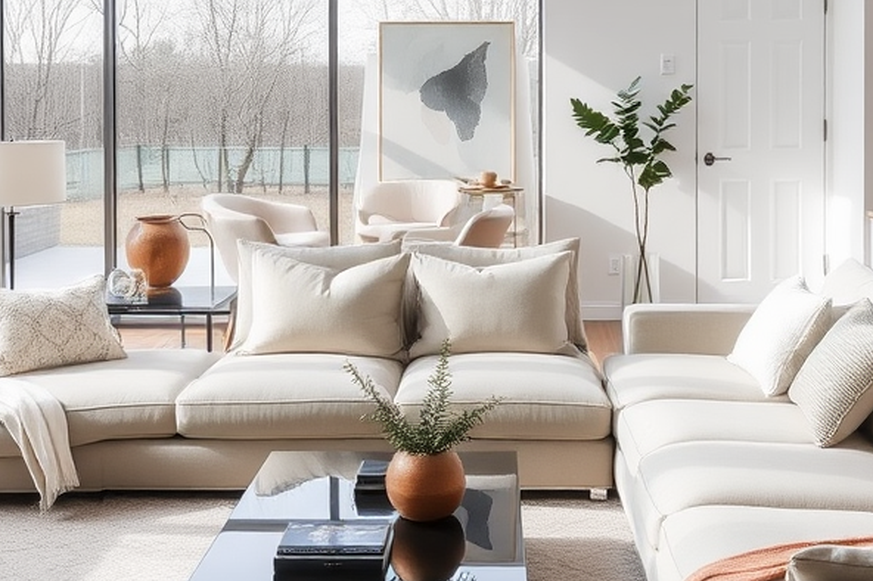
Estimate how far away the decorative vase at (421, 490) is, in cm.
328.3
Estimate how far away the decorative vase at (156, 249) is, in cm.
572.7
